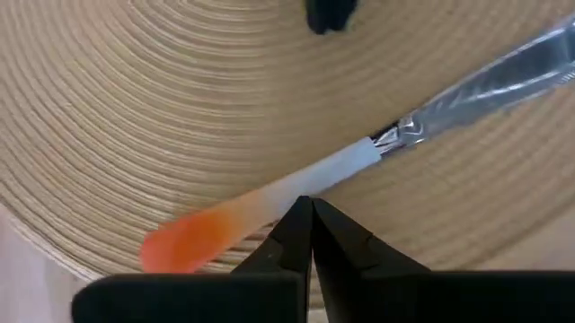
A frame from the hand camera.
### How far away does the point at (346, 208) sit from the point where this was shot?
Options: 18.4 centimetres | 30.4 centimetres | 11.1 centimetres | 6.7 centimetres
11.1 centimetres

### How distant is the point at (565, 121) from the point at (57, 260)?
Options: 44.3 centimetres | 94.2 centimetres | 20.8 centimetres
20.8 centimetres

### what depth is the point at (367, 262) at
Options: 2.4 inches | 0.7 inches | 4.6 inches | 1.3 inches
2.4 inches

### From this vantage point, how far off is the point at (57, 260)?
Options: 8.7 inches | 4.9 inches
4.9 inches

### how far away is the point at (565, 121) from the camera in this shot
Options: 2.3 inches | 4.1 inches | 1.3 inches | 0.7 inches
4.1 inches

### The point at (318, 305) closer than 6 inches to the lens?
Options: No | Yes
Yes

